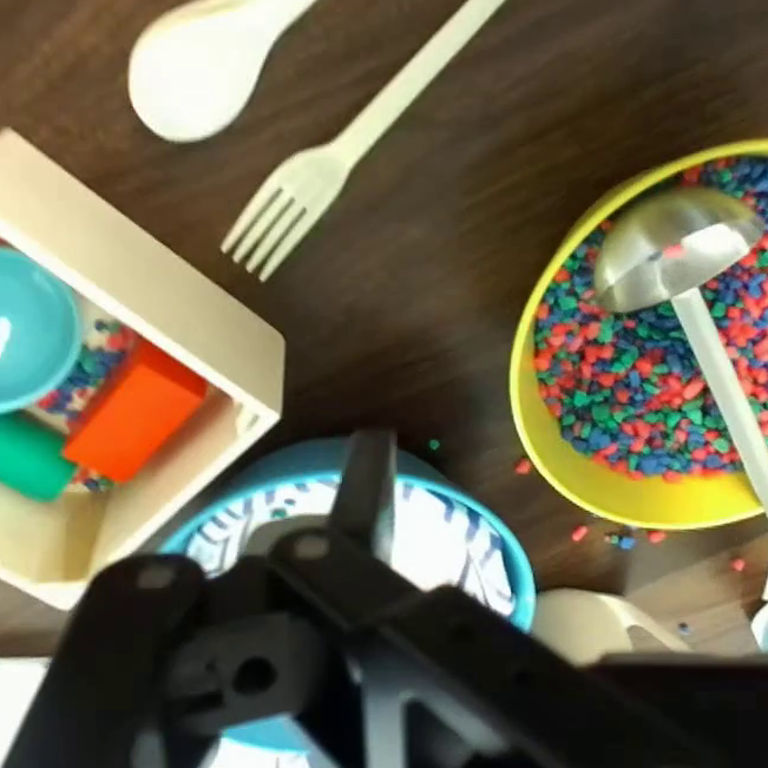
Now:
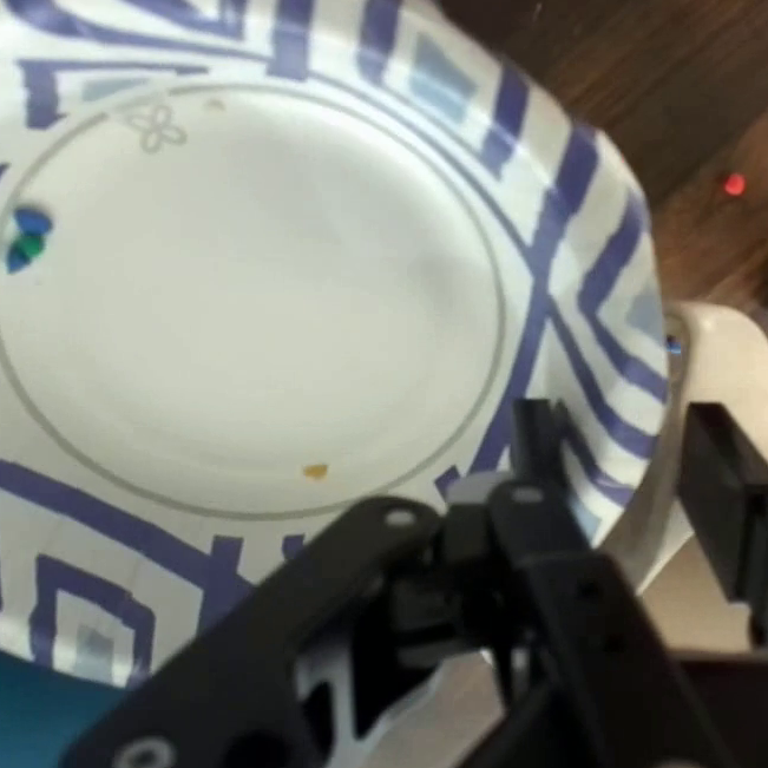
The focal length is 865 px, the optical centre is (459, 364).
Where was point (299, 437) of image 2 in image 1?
hidden
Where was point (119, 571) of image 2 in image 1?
hidden
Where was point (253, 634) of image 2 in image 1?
on the gripper
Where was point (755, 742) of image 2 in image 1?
on the gripper
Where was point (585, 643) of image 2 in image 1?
on the gripper
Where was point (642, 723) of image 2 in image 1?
on the gripper
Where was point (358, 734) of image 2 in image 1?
on the gripper
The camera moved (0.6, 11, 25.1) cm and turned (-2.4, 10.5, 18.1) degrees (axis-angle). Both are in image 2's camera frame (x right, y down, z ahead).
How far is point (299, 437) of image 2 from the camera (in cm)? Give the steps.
Match in image 1: hidden, so can't triangulate
Depth ≈ 19.8 cm
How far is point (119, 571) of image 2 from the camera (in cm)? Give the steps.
Match in image 1: hidden, so can't triangulate
Depth ≈ 18.1 cm
